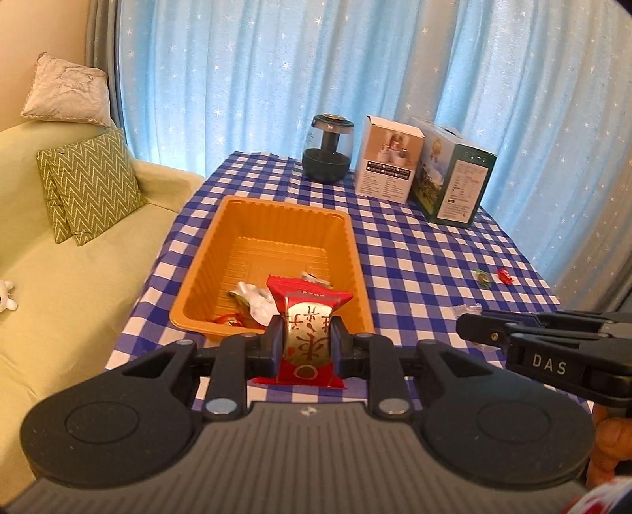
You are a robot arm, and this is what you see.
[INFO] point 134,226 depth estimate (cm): 100.5
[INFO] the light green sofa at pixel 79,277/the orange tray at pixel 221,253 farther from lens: light green sofa
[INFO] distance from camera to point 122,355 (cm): 28.1
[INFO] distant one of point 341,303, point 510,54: point 510,54
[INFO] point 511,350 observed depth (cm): 12.6
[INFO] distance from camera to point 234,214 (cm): 47.8
